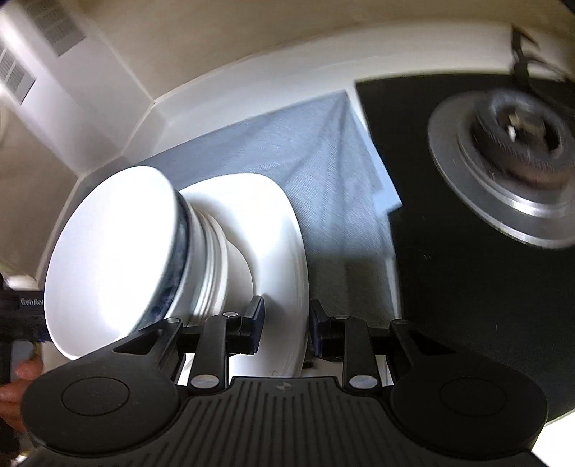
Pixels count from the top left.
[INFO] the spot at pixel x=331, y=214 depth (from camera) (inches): 8.4
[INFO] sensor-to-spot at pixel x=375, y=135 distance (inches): 9.6
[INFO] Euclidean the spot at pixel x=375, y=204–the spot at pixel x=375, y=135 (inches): 3.7
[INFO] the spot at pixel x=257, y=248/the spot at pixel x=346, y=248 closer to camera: spot at pixel x=257, y=248
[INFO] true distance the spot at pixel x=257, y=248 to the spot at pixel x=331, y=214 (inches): 3.1
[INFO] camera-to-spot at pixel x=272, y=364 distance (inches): 5.1
